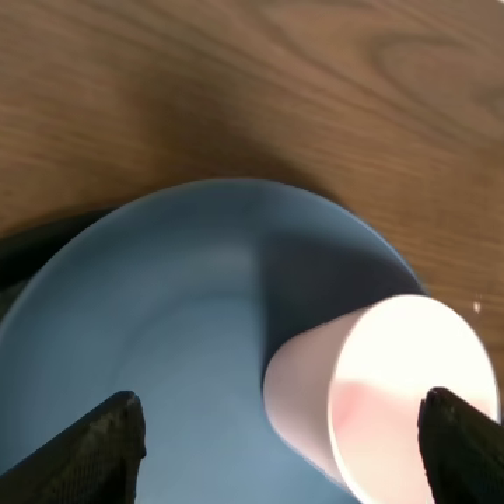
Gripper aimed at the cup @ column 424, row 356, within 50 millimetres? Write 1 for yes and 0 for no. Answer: 0
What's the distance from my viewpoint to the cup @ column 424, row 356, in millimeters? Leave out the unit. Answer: 182
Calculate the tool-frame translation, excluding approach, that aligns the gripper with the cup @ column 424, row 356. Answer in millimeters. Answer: right by 57 and down by 45
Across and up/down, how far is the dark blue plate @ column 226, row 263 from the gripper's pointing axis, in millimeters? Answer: left by 28 and down by 32
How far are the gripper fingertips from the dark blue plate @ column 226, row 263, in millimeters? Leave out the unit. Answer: 136
